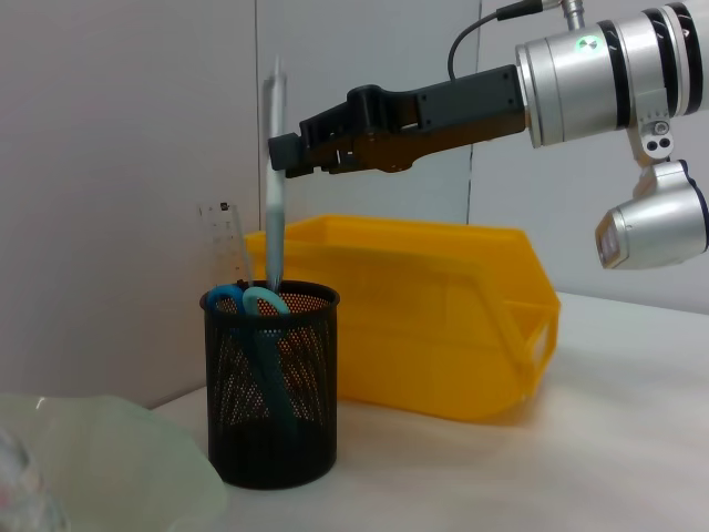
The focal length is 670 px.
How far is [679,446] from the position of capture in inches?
17.64

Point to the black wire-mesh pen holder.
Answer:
(271, 382)

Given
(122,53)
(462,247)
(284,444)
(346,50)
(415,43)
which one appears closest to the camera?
(284,444)

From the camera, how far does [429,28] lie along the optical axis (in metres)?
0.758

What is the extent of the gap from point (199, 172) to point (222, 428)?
204 millimetres

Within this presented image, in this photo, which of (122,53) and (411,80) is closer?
(122,53)

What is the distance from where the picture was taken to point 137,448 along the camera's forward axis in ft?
1.136

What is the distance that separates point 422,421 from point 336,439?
0.082 m

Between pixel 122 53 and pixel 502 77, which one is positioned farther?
pixel 122 53

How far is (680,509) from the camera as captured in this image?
1.228ft

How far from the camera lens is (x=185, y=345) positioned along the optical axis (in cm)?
51.8

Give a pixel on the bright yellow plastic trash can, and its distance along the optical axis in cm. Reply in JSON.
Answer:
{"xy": [427, 316], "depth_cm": 45.9}

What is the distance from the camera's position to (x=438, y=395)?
0.473 m

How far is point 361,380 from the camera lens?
1.628ft

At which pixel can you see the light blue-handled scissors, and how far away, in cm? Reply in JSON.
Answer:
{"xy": [249, 303], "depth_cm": 37.8}

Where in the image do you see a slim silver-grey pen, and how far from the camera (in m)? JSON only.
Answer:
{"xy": [274, 178], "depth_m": 0.403}

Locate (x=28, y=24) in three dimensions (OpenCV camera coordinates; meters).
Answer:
(-0.180, -0.138, 0.384)

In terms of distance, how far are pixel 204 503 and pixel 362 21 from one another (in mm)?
504

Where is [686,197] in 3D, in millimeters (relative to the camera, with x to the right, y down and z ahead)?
(162, -34, 325)

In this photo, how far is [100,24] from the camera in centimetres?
42.2

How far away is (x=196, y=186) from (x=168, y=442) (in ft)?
0.731
